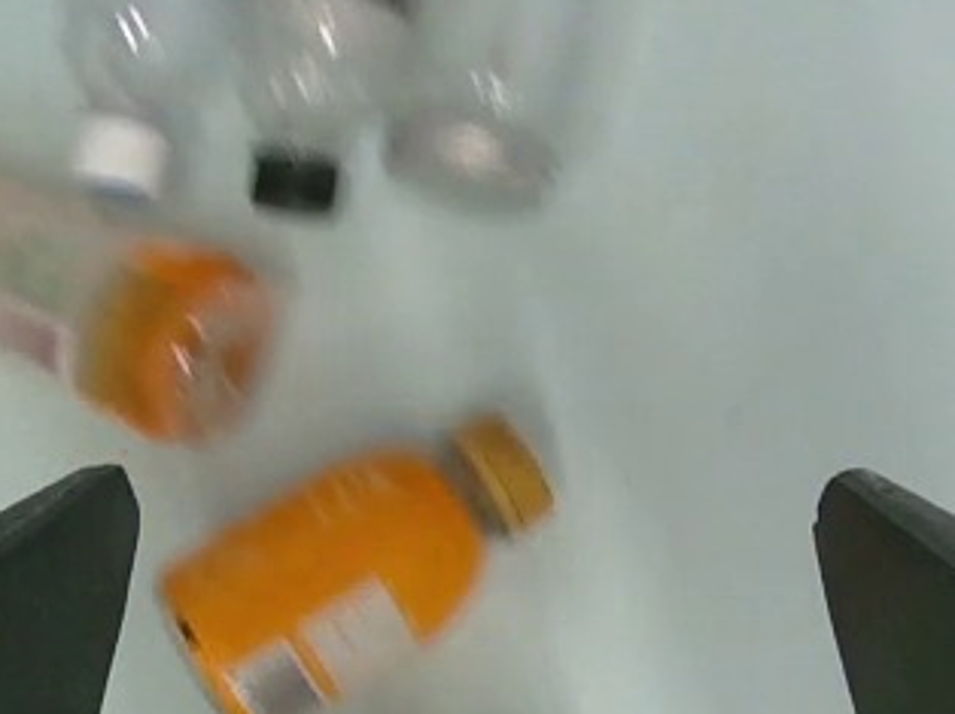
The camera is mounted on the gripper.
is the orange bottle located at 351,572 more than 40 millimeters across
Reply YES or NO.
YES
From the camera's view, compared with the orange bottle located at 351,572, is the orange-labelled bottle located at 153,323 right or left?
Left
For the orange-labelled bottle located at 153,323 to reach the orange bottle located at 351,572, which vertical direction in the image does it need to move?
Down
